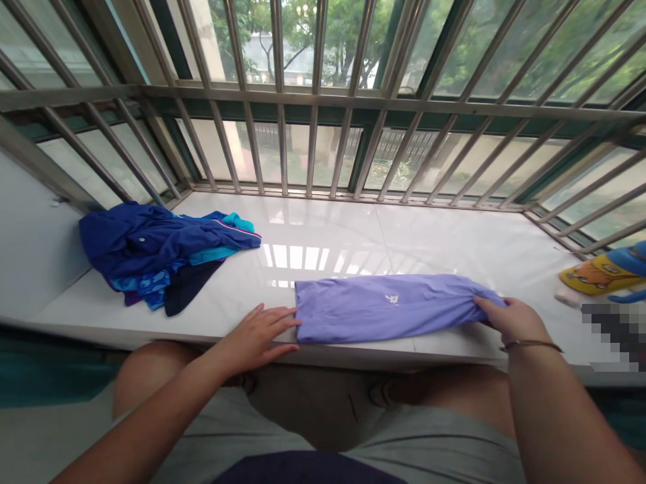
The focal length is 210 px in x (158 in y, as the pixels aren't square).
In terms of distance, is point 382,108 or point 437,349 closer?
point 437,349

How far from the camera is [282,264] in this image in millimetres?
1498

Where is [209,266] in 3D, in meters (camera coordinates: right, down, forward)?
(-0.303, 0.087, 0.542)

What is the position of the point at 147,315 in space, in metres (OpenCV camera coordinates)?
(-0.400, 0.221, 0.460)

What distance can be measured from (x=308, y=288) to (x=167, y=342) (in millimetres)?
392

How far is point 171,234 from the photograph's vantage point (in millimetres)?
476

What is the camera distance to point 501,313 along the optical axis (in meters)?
0.414

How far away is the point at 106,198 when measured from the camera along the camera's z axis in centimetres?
109.8

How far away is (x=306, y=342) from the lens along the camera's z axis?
437 mm

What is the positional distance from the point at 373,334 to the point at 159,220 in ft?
2.152

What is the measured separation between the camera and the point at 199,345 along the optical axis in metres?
0.529

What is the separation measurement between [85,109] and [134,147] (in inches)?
6.37

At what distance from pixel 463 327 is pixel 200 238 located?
0.670 m

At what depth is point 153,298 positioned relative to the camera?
18.66 inches

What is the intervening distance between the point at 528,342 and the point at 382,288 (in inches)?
10.38

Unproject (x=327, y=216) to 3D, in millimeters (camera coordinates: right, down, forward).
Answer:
(18, -159, 989)

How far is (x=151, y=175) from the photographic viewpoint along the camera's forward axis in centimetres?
66.9

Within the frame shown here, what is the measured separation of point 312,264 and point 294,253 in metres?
0.165

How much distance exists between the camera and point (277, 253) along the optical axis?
4.474 ft
